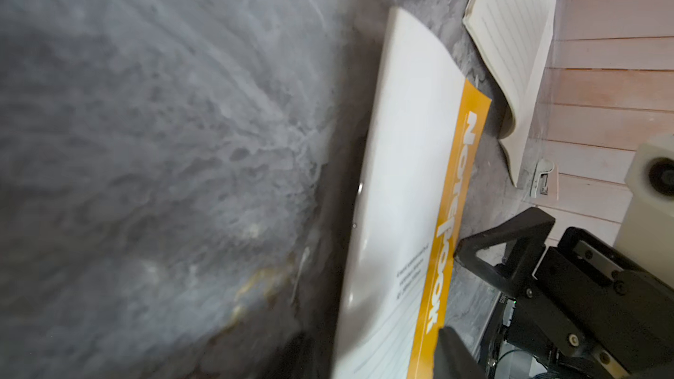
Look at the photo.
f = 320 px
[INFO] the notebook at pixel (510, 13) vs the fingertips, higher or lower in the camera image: higher
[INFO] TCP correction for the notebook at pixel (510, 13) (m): 0.082 right, then 0.078 up
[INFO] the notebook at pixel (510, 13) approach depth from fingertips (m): 0.146
